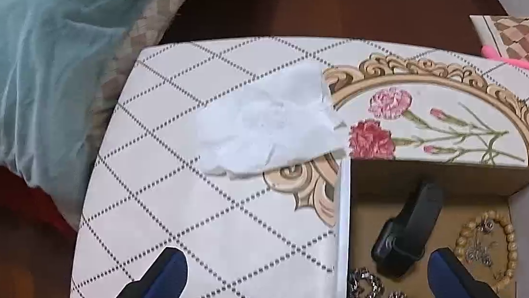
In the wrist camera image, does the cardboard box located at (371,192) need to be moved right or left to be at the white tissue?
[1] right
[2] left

2

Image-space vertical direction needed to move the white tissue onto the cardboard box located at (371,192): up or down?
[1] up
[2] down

2

